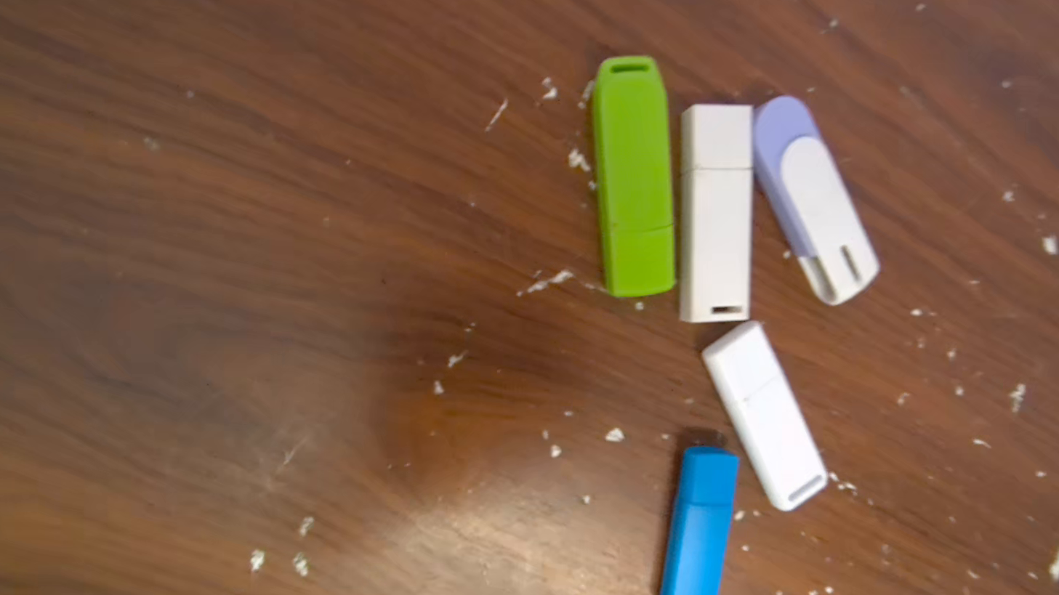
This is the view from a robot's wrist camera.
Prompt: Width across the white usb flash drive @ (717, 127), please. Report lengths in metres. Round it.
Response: 0.02 metres

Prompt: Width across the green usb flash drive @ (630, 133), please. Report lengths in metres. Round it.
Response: 0.02 metres

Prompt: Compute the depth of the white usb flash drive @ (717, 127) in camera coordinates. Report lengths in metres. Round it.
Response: 0.13 metres

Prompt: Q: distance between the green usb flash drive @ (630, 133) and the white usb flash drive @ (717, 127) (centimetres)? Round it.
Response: 3 centimetres

